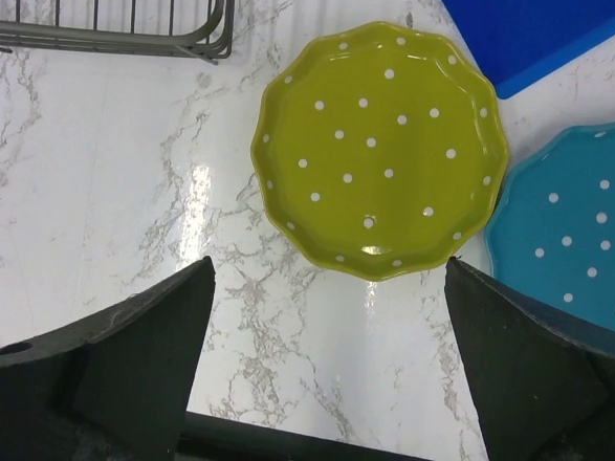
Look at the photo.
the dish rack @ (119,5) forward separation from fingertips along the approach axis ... 266 millimetres.
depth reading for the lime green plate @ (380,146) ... 327 millimetres.
